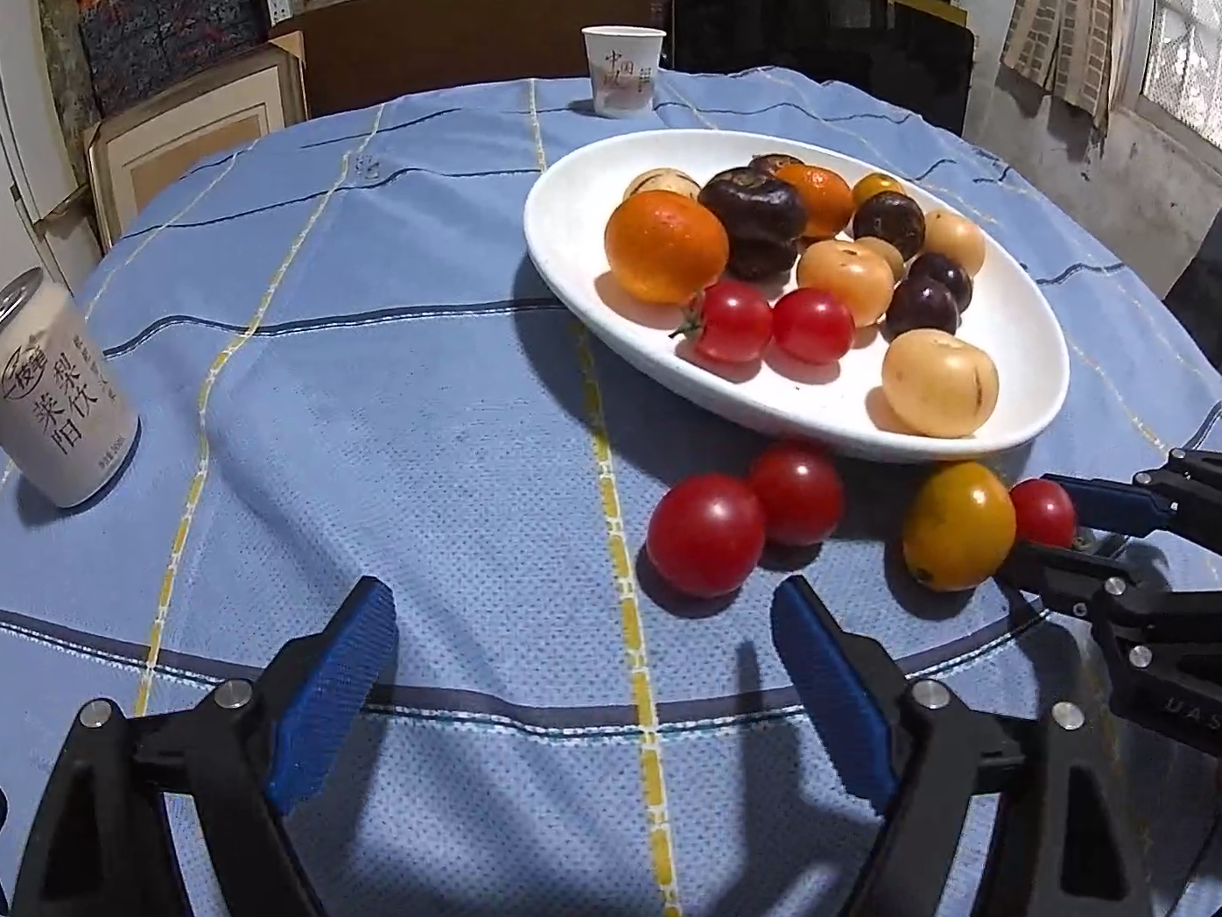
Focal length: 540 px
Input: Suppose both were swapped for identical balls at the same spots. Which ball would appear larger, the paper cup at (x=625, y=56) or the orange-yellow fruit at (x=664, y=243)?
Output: the orange-yellow fruit
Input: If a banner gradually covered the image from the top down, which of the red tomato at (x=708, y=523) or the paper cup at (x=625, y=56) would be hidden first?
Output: the paper cup
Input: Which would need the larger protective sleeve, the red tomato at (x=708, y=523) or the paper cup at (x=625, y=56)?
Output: the paper cup
